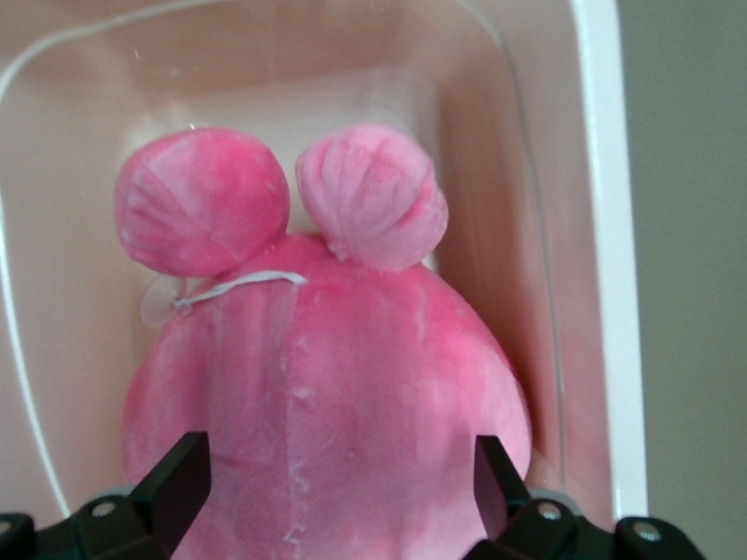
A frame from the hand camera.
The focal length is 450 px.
the box seen at column 507, row 86 target offset from the gripper tips:
6.6 cm to the right, 13.7 cm up, 3.9 cm forward
jaw alignment to the toy seen at column 341, row 378:
0.2 cm to the left, 2.4 cm up
the toy seen at column 341, row 378 distance from lens:
16.6 cm
